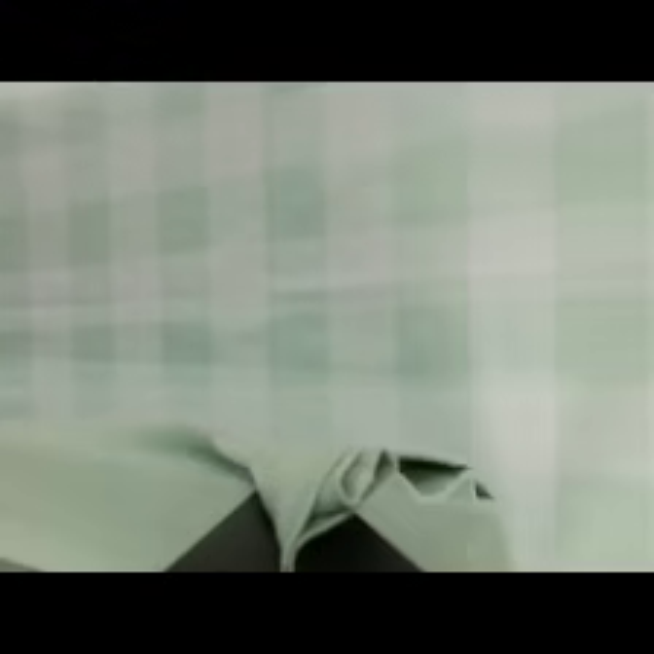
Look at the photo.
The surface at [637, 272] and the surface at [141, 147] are 0.286 m apart.
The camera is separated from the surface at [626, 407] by 0.309 m.
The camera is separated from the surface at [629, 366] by 0.307 m.
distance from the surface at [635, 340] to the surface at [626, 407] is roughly 0.031 m
